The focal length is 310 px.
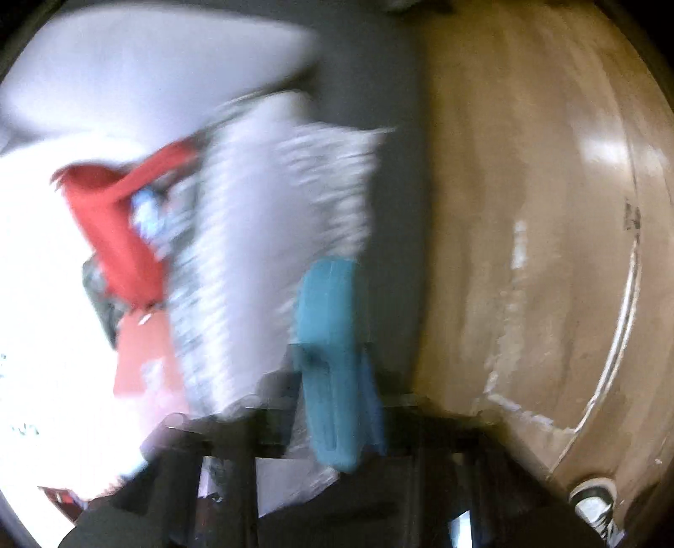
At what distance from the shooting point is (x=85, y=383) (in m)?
0.892
